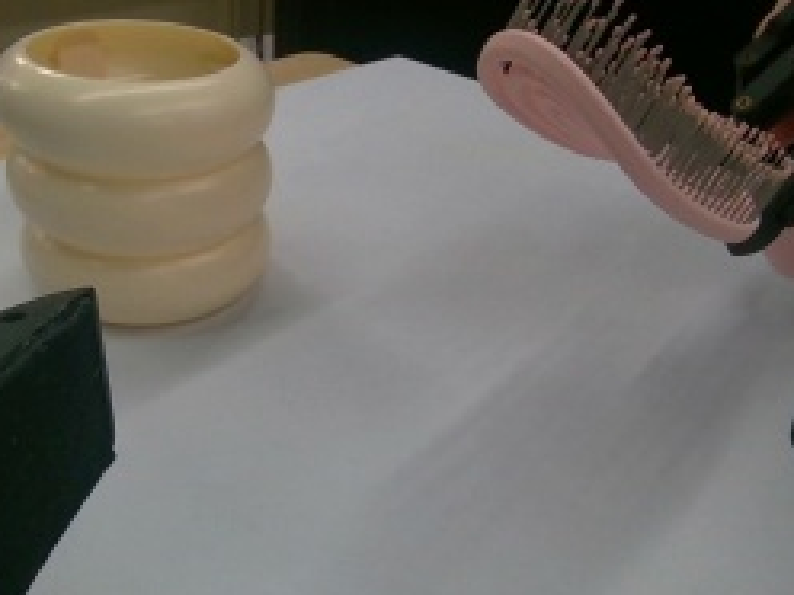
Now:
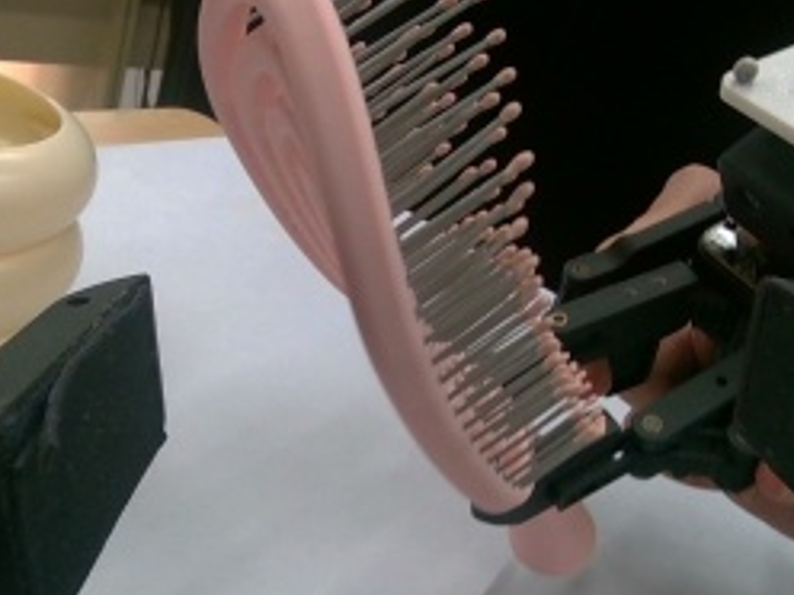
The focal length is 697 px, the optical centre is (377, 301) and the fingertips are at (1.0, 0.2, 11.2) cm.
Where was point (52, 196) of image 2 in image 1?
[247, 112]
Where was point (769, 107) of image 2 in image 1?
out of view
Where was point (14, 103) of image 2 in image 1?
[195, 49]
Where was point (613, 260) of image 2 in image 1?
[771, 39]
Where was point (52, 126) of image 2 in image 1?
[232, 58]
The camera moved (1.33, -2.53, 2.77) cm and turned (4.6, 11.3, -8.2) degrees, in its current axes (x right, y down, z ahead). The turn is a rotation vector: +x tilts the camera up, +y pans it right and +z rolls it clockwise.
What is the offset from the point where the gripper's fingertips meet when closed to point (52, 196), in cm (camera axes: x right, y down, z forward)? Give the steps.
Same point in image 1: (247, 112)
Lens distortion: small
Without the rotation = (247, 112) rotated by (-4.6, -11.3, 8.2) degrees = (128, 135)
Shift in x = 128 − 52 = 76 px
Pixels from centre = 128 − 377 = -249 px
Depth = (focal length × move right − pixels from centre × move ahead) ÷ shift = (697 × 1.33 − (-249) × 2.77) ÷ 76 = (927.01 − (-689.73)) ÷ 76 = 1616.74 ÷ 76 = 21.3 cm
Right of the camera = (x − centre x) × depth ÷ focal length = (52 − 377) × 21.3 ÷ 697 = -9.9 cm
Down from the camera = (y − centre y) × depth ÷ focal length = (196 − 301) × 21.3 ÷ 697 = -3.2 cm
From the fingertips = (right, down, depth) − fingertips = (-9.9, -3.2, 21.3) − (1.0, 0.2, 11.2) = (-10.9, -3.4, 10.1) cm
Would the fingertips close on that exact spot? no
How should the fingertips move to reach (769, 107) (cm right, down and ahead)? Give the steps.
Same point in image 1: out of view, so can't triangulate
Depth ≈ 16.1 cm
Right of the camera = (x − centre x) × depth ÷ focal length = (769 − 377) × 16.1 ÷ 697 = 9.1 cm
Down from the camera = (y − centre y) × depth ÷ focal length = (107 − 301) × 16.1 ÷ 697 = -4.5 cm
From the fingertips = (right, down, depth) − fingertips = (9.1, -4.5, 16.1) − (1.0, 0.2, 11.2) = (8.1, -4.7, 4.9) cm
Would the fingertips close on that exact spot? no
